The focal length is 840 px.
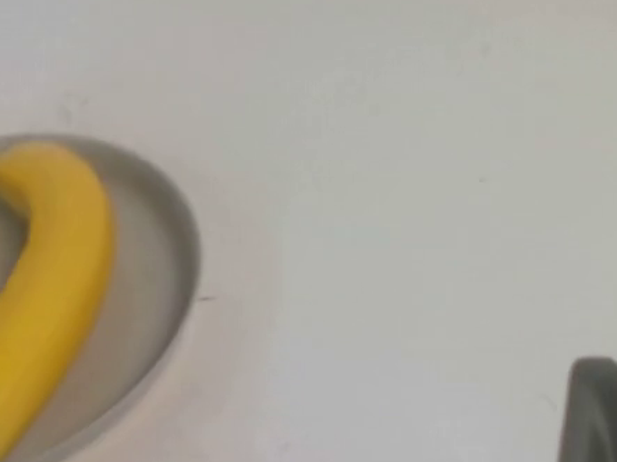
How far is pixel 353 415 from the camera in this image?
32.8 cm

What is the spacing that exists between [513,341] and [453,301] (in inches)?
1.23

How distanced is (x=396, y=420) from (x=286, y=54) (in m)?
0.247

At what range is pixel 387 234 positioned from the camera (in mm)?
393

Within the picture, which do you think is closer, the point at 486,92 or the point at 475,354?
the point at 475,354

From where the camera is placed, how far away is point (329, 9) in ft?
1.712

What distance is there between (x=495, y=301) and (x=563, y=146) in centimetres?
10.8

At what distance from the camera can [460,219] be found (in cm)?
39.8

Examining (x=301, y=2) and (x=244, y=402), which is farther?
(x=301, y=2)

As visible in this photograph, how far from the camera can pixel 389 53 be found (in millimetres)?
488

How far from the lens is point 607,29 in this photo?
49.3cm

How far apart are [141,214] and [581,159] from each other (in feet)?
0.712

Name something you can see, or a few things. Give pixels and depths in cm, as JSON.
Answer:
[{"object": "grey-blue plate", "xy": [152, 277], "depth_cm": 37.8}, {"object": "bananas", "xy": [35, 292], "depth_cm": 32.8}]

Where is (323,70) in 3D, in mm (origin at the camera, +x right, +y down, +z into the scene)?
(9, -91, 481)

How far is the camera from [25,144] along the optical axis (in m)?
0.410

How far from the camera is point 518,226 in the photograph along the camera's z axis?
15.45 inches

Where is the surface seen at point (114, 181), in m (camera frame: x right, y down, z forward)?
(-0.095, -0.024, 0.416)

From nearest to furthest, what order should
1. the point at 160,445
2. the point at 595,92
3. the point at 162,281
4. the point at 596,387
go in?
the point at 596,387 → the point at 160,445 → the point at 162,281 → the point at 595,92
